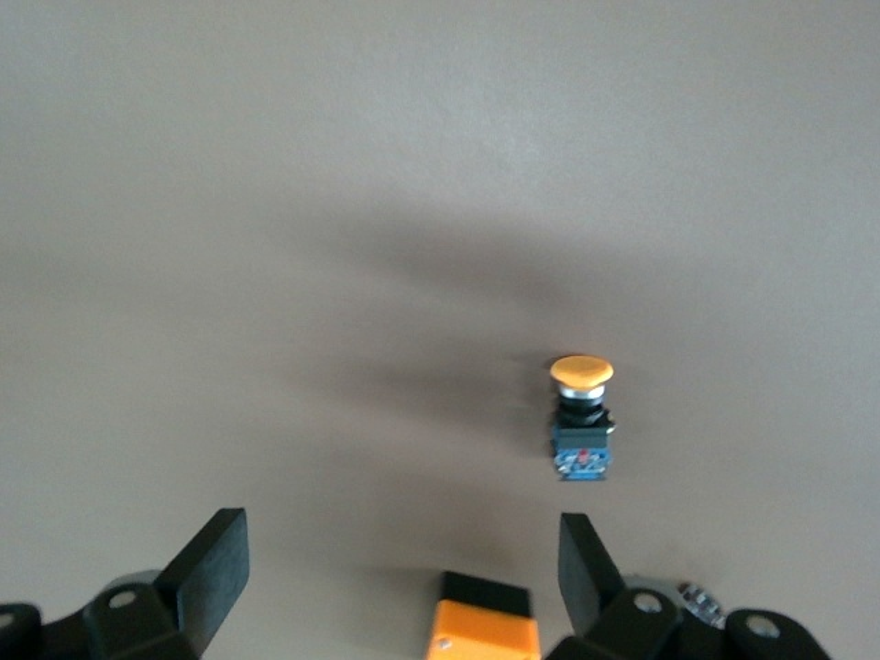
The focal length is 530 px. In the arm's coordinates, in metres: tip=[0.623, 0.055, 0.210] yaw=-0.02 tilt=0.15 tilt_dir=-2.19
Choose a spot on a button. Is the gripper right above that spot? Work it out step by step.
Button: pixel (580, 418)
Going straight down, the gripper lands at: (449, 347)
Error right in the image ≈ 0.088 m
Error up in the image ≈ -0.044 m
Image right, in the arm's axes = (cos(yaw), sin(yaw)) = (cos(-0.02), sin(-0.02)) = (1.000, -0.020)
Image up, in the arm's axes = (-sin(yaw), cos(yaw)) = (0.020, 1.000)
Move = error right · image right + error up · image up = 0.088 · (1.000, -0.020) + (-0.044) · (0.020, 1.000) = (0.087, -0.046) m
New position = tip + move = (0.623, 0.055) + (0.087, -0.046) = (0.710, 0.009) m
Distance to move = √(0.087² + (-0.046)²) = 0.098 m
Lined up (within 0.02 m)? 0.098 ≥ 0.02, so no
